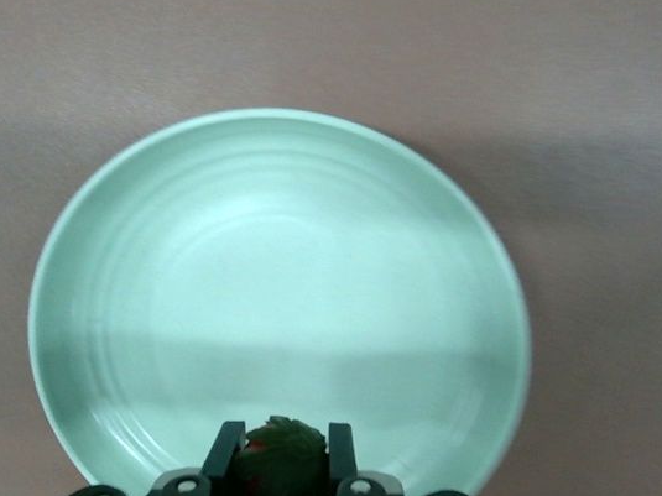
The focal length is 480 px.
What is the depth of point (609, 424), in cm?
21.7
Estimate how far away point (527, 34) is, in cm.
17.5
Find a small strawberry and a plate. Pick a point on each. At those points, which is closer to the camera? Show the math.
Small strawberry: at (282, 461), depth ≈ 13.0 cm
Plate: at (257, 264), depth ≈ 20.1 cm
Comparison: 13.0 < 20.1
Answer: small strawberry
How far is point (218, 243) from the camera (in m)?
0.200
